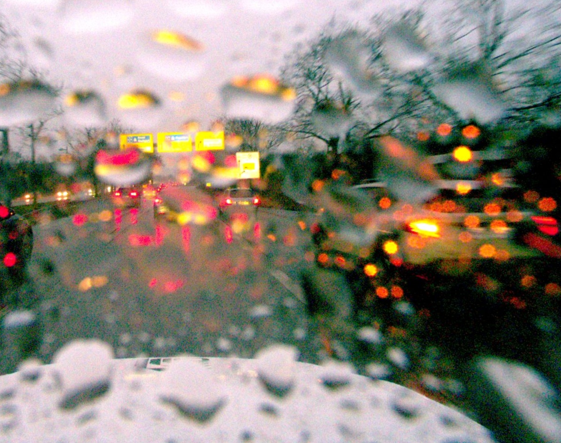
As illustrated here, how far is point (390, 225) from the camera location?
6369 mm

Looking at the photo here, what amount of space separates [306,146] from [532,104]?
81.3ft

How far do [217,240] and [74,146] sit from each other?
696 inches

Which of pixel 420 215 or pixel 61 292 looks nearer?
pixel 420 215

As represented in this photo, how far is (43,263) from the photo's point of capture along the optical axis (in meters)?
8.32

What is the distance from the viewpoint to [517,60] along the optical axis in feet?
63.2

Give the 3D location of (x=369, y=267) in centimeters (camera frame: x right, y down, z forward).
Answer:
(114, 61, 700)

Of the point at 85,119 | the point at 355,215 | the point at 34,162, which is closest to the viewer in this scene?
the point at 355,215

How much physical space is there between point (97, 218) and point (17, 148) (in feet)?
57.9

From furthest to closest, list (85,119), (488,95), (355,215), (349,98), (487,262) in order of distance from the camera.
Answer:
(85,119), (349,98), (488,95), (355,215), (487,262)

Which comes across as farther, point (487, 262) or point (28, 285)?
point (28, 285)

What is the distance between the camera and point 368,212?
22.4 feet

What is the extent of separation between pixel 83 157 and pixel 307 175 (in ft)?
75.3

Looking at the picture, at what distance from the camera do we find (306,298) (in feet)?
22.0

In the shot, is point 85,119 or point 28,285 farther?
point 85,119

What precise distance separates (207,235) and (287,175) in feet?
33.1

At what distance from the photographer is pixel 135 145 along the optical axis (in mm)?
44781

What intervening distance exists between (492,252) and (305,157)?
42.7m

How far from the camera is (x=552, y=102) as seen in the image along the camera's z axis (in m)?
24.4

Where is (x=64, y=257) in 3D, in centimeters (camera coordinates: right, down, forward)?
(-477, 82, 937)

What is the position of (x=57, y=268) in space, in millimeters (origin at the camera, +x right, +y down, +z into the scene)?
(-4202, 915, 8001)

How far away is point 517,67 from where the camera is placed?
1924cm

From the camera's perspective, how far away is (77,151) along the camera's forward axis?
5132cm
